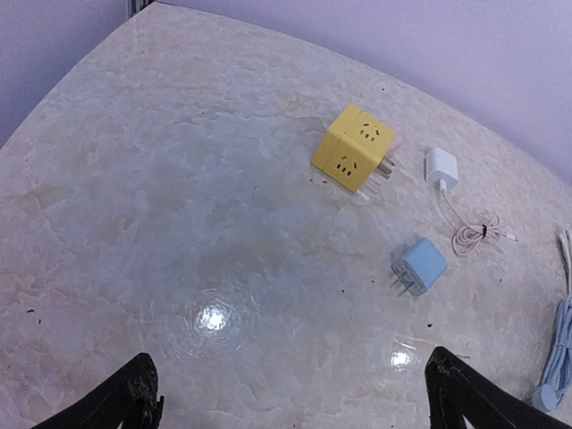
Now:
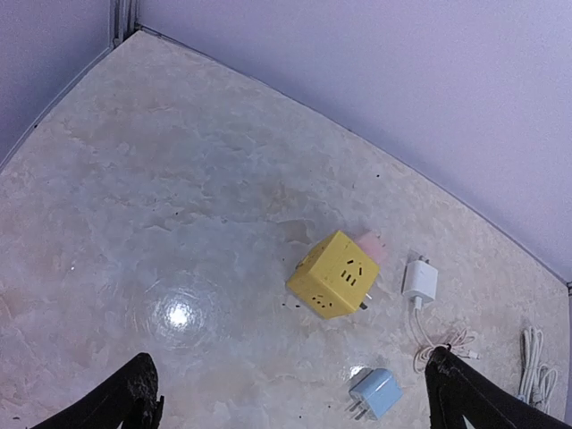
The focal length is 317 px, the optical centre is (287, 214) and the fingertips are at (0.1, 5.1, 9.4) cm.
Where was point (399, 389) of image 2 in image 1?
[444, 261]
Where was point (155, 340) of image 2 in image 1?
[186, 212]
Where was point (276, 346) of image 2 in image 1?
[308, 217]
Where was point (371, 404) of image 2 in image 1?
[417, 270]
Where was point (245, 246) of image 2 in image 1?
[268, 134]
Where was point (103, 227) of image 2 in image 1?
[135, 127]
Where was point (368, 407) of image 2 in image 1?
[415, 276]
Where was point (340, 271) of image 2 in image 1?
[358, 130]
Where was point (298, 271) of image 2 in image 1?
[319, 144]
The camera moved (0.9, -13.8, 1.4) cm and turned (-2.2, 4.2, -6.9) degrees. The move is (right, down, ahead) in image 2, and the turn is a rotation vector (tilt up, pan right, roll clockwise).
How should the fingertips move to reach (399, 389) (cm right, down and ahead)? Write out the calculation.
Match in image 1: (444, 261)
Lens distortion: too large to triangulate
Estimated depth ≈ 29.1 cm
Right of the camera ≈ 12.2 cm
Down from the camera ≈ 18.8 cm
Offset = (right, down, depth) - fingertips = (12.2, 18.8, 29.1) - (0.1, 5.1, 9.4) = (12.1, 13.7, 19.7) cm
Is that point where the fingertips would close? no
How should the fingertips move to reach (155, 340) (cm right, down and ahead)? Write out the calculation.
Match in image 1: (186, 212)
Lens distortion: too large to triangulate
Estimated depth ≈ 25.4 cm
Right of the camera ≈ -11.9 cm
Down from the camera ≈ 11.3 cm
Offset = (right, down, depth) - fingertips = (-11.9, 11.3, 25.4) - (0.1, 5.1, 9.4) = (-12.0, 6.2, 16.0) cm
Is that point where the fingertips would close? no
